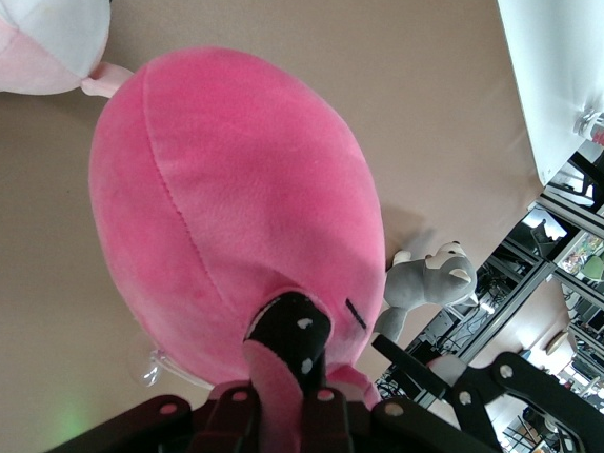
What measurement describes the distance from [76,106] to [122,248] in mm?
301

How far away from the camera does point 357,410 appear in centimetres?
11.9

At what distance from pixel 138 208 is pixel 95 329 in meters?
0.460

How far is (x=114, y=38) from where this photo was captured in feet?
1.239

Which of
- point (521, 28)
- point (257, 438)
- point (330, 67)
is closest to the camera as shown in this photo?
point (257, 438)

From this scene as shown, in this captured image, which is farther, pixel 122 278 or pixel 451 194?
pixel 451 194

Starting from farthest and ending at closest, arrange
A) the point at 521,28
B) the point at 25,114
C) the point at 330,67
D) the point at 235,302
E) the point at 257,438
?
the point at 521,28 > the point at 330,67 > the point at 25,114 > the point at 235,302 > the point at 257,438

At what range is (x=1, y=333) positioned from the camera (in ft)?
1.552

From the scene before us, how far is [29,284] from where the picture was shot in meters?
0.460

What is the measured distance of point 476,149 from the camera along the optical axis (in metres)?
0.817

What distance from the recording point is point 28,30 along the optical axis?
0.700 ft

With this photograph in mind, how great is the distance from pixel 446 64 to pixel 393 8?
0.523 ft

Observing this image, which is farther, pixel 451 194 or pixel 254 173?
pixel 451 194

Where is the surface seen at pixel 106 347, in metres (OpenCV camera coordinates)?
(-0.267, 0.165, 0.565)

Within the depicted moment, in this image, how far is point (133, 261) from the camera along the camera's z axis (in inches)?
6.14

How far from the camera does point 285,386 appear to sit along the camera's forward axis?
11.7 cm

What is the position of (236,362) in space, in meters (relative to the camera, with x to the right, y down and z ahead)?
(-0.023, 0.048, 0.146)

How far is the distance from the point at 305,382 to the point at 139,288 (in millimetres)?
76

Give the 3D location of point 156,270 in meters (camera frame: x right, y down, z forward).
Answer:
(-0.054, 0.016, 0.152)

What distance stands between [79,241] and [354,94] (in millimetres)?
394

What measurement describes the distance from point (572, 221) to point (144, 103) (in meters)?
1.158

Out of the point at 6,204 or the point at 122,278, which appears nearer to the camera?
the point at 122,278

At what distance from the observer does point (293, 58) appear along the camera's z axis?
0.488 m
